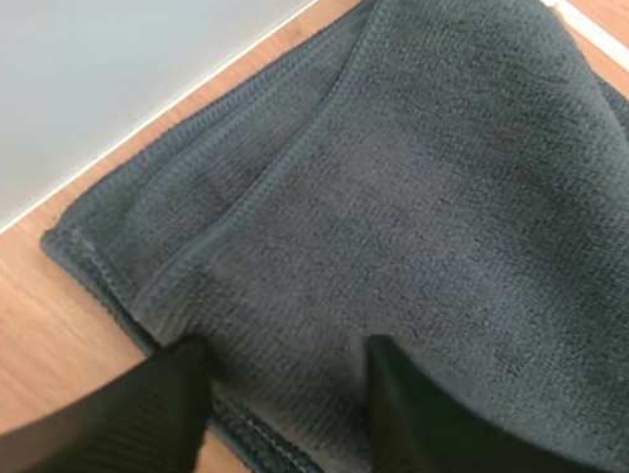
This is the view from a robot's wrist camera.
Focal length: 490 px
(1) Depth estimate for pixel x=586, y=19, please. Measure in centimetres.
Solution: Approximately 21.9 centimetres.
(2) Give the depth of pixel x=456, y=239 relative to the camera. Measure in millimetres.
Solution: I'd estimate 146 millimetres.
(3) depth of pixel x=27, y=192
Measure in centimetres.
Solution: It's about 14.1 centimetres away.
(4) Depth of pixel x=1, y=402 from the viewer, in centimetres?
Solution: Roughly 13.0 centimetres.
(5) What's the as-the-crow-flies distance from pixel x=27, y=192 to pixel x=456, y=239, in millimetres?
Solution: I get 124 millimetres.
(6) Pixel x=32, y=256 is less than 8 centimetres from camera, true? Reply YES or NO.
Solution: NO
